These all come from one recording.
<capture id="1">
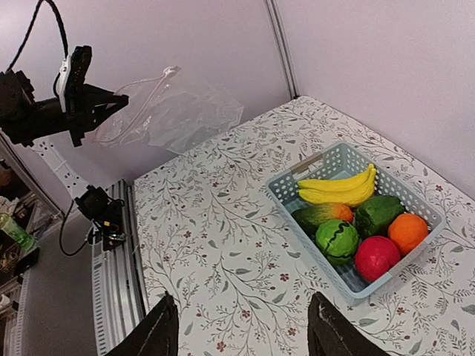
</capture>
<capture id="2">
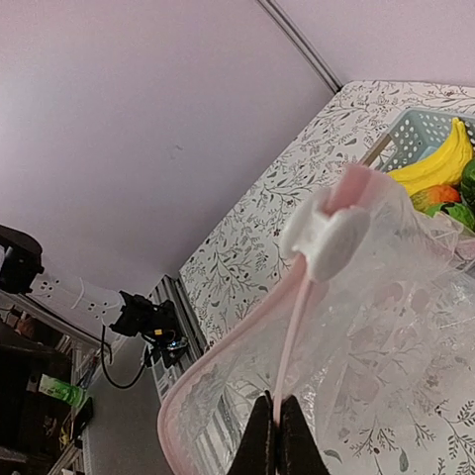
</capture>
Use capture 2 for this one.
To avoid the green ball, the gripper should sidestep left.
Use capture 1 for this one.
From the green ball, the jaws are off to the left as seen in the photo.
